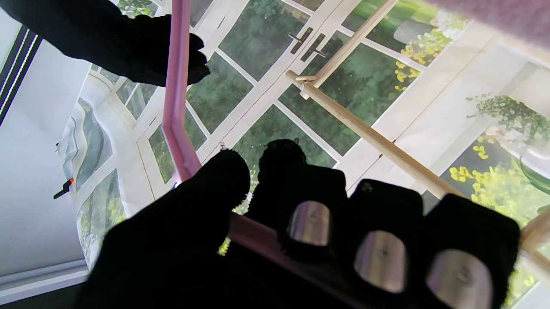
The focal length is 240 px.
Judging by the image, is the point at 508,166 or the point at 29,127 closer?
the point at 508,166

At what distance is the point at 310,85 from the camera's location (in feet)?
1.089

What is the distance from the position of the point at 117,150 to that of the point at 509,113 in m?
0.945

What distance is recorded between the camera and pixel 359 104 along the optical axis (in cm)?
45.9

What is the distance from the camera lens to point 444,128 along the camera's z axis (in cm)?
38.6

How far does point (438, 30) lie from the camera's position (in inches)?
16.37

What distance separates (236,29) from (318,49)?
262 millimetres

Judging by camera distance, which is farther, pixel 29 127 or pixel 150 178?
pixel 29 127

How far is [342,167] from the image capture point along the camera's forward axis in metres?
0.437

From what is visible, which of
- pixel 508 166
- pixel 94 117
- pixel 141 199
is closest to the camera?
pixel 508 166

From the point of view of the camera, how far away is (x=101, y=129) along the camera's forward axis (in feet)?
2.606

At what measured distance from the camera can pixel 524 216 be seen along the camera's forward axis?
1.056 feet

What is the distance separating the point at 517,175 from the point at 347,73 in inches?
12.50

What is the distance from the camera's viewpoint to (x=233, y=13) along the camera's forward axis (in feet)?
2.152

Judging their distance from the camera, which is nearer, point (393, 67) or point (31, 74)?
point (393, 67)

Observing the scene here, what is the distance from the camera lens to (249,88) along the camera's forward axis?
1.890 feet

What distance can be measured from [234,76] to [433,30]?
0.438m

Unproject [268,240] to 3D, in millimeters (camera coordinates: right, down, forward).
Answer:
(-4, 27, 73)

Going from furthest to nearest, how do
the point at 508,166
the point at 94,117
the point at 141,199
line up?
the point at 94,117
the point at 141,199
the point at 508,166

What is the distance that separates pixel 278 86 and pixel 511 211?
1.517 ft

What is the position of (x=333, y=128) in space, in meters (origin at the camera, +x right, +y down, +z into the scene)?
(0.103, -0.055, 0.466)

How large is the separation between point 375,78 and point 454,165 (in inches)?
8.12

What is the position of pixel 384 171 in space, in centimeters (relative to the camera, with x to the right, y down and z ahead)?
(17.9, 2.7, 40.5)
